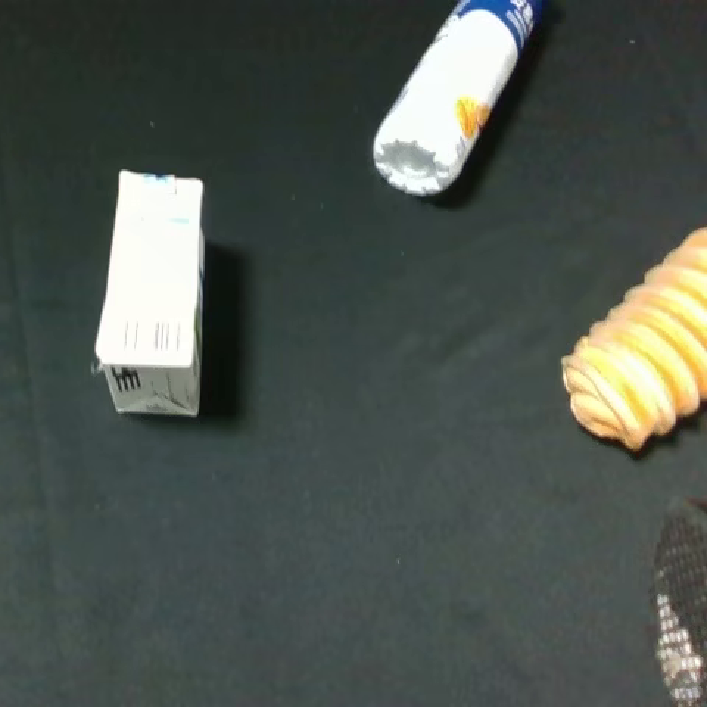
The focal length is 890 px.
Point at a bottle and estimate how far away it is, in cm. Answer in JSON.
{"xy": [460, 96], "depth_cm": 48.6}
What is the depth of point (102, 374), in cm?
45.8
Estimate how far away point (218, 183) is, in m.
0.51
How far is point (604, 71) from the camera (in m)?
0.56
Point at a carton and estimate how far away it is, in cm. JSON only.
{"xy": [150, 292], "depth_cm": 40.6}
